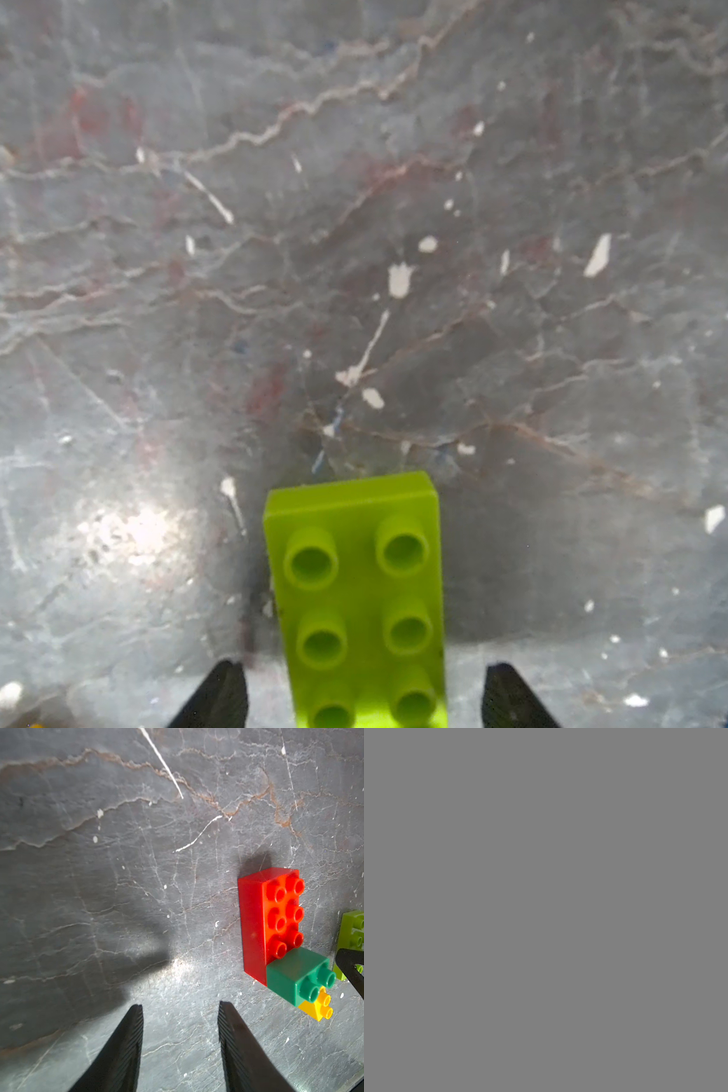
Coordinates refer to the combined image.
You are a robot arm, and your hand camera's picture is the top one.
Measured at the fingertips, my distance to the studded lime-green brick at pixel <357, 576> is 1.1 in.
